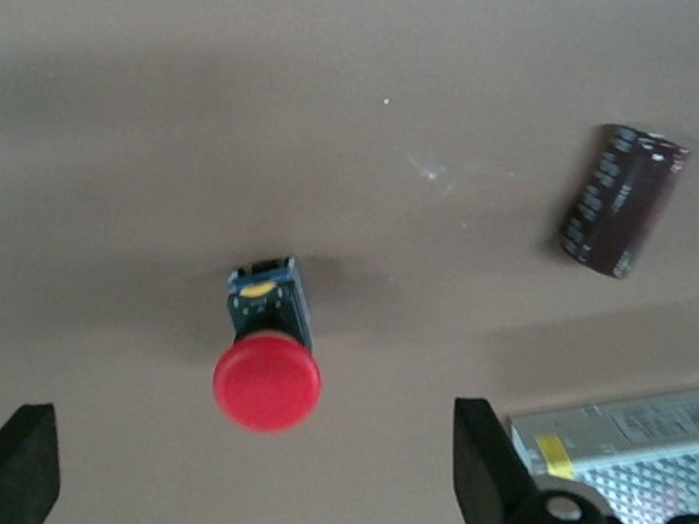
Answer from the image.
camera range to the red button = 238 millimetres
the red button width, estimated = 38 millimetres
